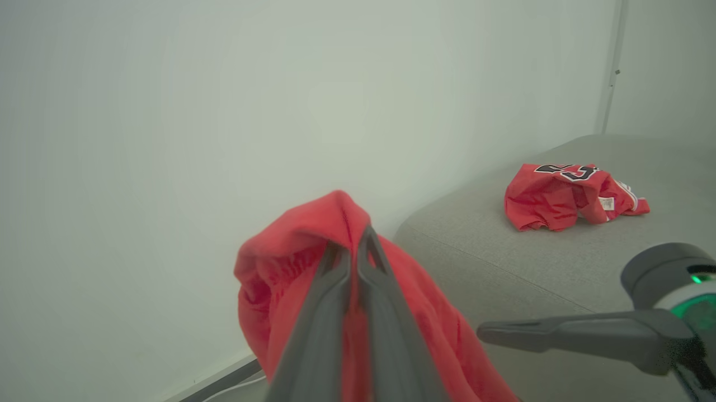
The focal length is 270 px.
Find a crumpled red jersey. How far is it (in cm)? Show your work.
Position in the image: (565, 197)
Endpoints: (576, 164), (576, 219)
Apparent size = 219 - 164 = 55 px
True size ~ 9.2 cm
Depth = focal length * true size / apparent size = 270 * 9.2 / 55 = 45.2 cm
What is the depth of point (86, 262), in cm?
43.1
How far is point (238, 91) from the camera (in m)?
0.484
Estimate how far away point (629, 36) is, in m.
1.019
